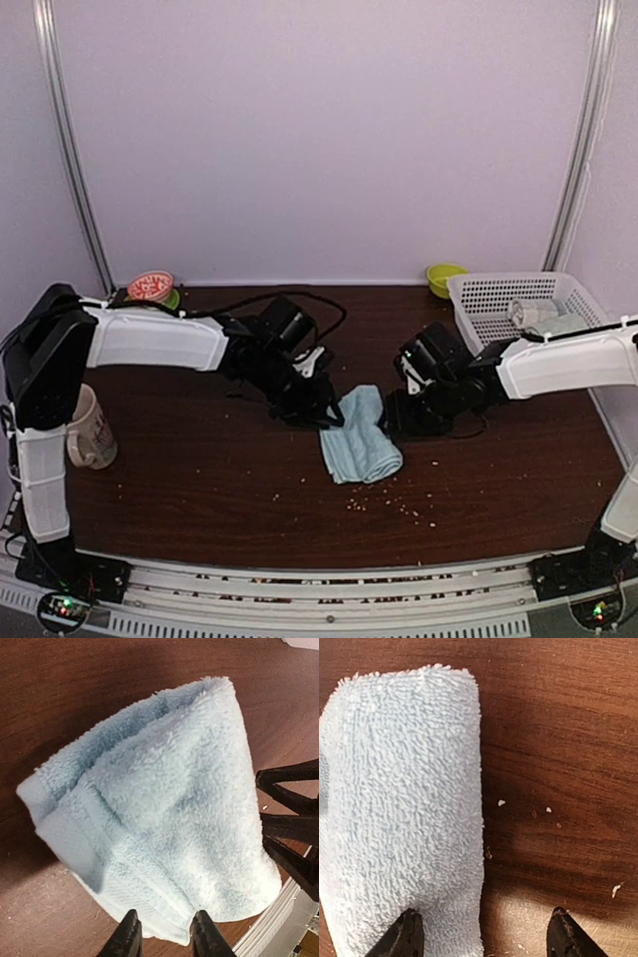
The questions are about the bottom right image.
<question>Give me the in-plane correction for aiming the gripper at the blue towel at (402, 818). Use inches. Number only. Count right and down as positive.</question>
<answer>(-0.9, -1.8)</answer>
